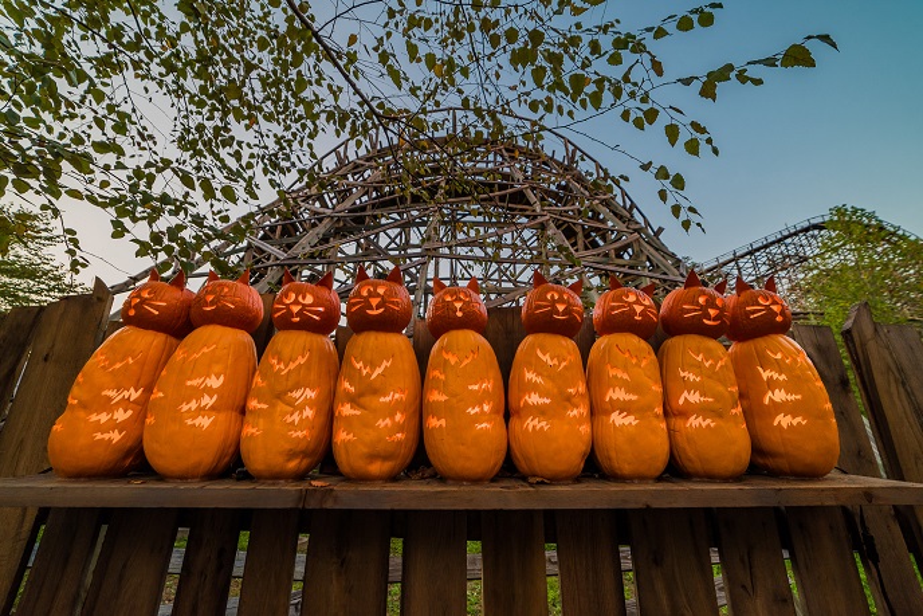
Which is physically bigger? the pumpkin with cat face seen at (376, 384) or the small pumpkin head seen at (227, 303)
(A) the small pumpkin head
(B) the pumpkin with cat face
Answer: B
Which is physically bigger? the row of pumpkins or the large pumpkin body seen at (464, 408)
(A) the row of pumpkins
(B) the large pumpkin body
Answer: A
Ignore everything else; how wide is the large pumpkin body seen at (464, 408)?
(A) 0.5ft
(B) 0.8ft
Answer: B
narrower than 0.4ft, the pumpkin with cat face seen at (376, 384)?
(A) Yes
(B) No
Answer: B
